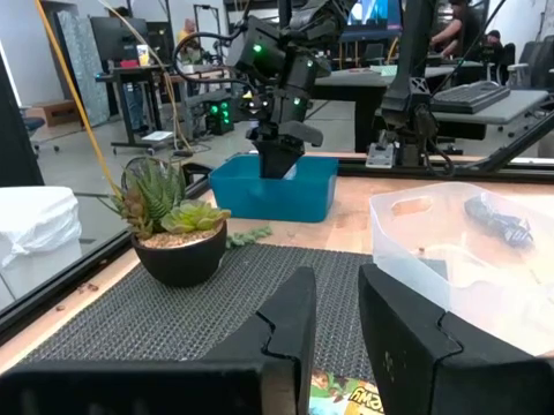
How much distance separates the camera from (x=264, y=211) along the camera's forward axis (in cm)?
56.5

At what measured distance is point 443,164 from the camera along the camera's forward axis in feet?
2.345

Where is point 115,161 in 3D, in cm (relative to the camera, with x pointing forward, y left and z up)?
(378.9, 158.7, 45.1)

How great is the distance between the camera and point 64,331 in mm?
359

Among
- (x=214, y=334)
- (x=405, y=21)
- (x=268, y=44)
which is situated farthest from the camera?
(x=405, y=21)

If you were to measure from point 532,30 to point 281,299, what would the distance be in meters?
5.220

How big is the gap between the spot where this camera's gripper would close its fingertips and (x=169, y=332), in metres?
0.282

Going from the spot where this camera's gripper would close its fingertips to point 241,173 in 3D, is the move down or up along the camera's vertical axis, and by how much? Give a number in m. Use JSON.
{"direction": "up", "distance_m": 0.080}

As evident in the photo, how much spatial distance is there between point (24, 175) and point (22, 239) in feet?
3.576

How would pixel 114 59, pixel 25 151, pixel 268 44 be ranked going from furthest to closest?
pixel 114 59, pixel 25 151, pixel 268 44

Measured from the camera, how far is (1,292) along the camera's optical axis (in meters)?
1.433

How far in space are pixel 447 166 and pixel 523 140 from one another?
5.23 inches

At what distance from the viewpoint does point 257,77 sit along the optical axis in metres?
0.520

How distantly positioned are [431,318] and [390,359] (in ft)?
0.047

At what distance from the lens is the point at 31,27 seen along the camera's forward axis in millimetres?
4513

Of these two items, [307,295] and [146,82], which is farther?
[146,82]

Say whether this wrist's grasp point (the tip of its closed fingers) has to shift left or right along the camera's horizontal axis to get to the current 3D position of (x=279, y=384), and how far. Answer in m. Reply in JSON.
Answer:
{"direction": "left", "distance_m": 0.016}

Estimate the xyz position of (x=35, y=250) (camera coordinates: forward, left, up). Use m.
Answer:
(1.344, 0.842, -0.151)

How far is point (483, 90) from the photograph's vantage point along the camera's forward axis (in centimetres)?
111.1

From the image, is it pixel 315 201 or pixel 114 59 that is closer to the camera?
pixel 315 201

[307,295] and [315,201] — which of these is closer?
[307,295]

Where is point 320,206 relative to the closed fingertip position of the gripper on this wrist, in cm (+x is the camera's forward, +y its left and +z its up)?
(43.0, -4.7, 2.1)

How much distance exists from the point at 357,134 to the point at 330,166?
60.8 centimetres

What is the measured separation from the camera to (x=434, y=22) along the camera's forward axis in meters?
0.628

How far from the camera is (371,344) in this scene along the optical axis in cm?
8.9

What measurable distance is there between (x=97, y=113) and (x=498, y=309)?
4863 millimetres

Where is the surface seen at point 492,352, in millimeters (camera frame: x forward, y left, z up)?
(56, -34, -23)
